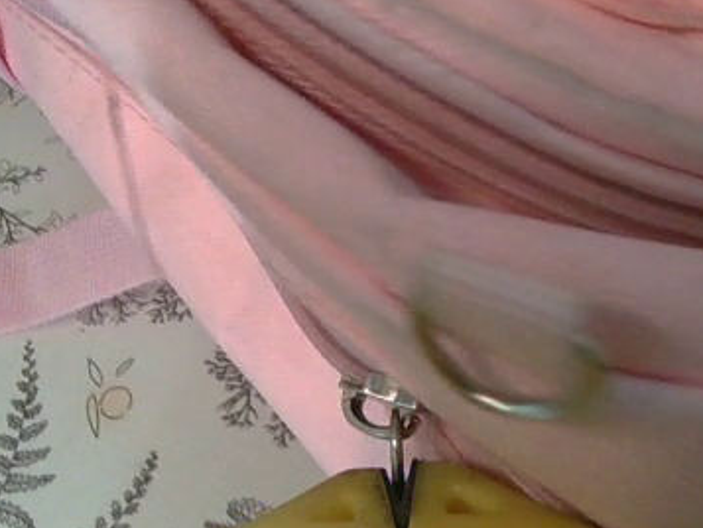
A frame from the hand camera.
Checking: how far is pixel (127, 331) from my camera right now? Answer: around 18.3cm
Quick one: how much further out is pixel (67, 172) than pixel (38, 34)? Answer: around 5.7cm
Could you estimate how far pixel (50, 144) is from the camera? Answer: around 21.7cm
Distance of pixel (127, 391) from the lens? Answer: around 17.5cm
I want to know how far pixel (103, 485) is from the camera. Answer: around 16.4cm
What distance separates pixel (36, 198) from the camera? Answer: around 20.7cm
